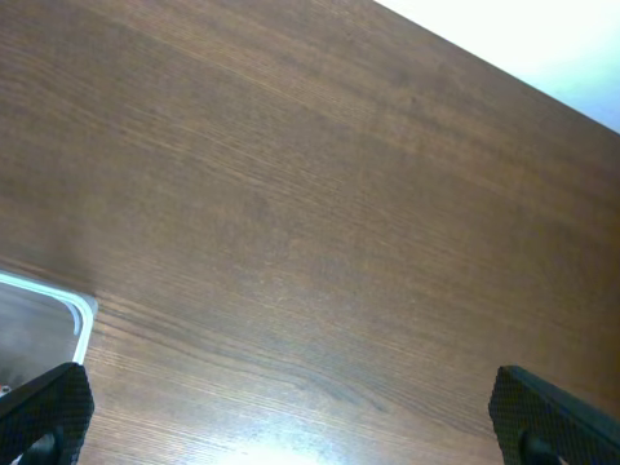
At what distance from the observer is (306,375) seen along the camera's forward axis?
422 millimetres

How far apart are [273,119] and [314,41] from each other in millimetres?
99

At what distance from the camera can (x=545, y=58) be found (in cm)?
48.9

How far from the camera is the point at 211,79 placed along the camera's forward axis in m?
0.408

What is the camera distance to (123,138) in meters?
0.379

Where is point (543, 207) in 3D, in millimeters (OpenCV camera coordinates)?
(287, -31, 532)

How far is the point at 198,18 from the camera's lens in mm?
407

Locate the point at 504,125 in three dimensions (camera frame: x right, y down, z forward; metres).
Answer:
(0.235, -0.129, 0.520)

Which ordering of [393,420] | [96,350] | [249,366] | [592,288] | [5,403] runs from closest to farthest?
1. [5,403]
2. [96,350]
3. [249,366]
4. [393,420]
5. [592,288]

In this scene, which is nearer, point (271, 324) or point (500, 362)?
point (271, 324)

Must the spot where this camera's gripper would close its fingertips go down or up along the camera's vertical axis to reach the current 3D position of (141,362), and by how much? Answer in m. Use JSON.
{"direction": "down", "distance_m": 0.084}

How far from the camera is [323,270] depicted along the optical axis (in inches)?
17.10

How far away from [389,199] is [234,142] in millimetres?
177

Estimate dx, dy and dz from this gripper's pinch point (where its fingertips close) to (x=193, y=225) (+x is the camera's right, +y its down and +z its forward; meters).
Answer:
(-0.106, -0.041, 0.300)

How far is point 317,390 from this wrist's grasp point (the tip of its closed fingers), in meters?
0.354

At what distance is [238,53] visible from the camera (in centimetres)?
41.8

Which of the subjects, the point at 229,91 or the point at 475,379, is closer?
the point at 229,91

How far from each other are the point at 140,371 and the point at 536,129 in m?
0.532

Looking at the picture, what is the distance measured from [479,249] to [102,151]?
1.369 ft

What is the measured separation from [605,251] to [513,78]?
0.254 m

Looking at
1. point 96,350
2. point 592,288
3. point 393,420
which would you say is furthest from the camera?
point 592,288

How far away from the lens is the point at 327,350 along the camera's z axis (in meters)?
0.431

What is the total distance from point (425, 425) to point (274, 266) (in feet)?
0.798

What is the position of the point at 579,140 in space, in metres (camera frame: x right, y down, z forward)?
(0.348, -0.120, 0.558)

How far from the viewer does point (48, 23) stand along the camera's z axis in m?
0.363

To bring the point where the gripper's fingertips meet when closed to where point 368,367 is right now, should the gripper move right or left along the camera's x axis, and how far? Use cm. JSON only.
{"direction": "right", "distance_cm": 6.7}
